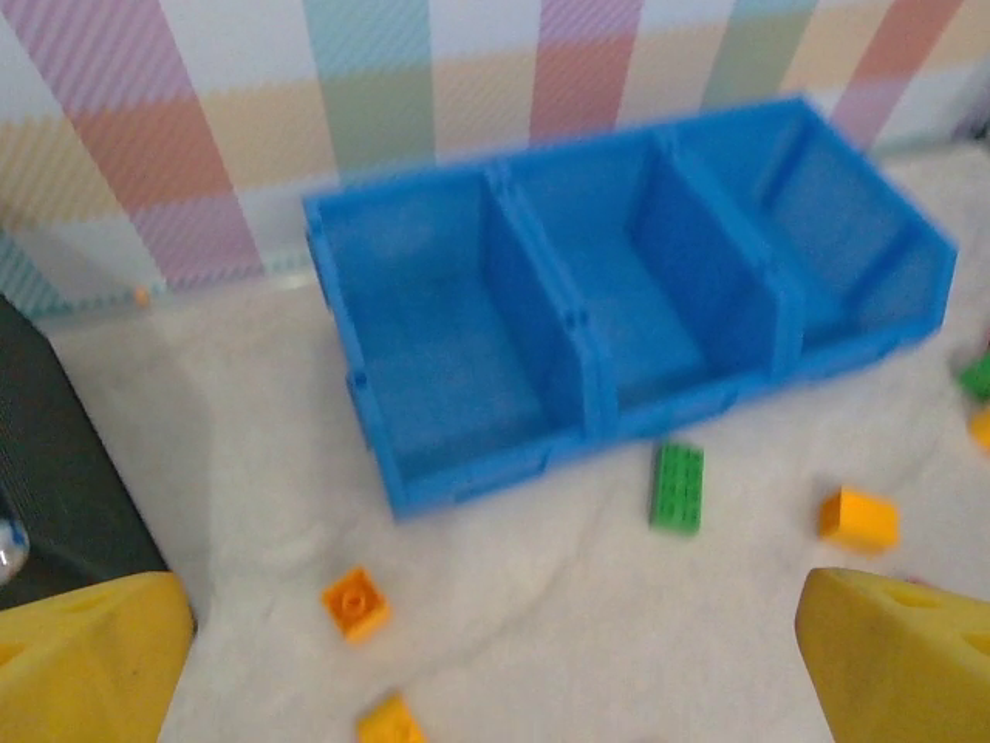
If the image were rotated 180 degrees in its own plane, which side of the yellow lego at (857, 519) would the green lego at (675, 510) be on, left or right?
A) left B) right

B

If the green lego at (675, 510) were slid straight toward the yellow lego at (857, 519), would it move left or right across the image?
A) left B) right

B

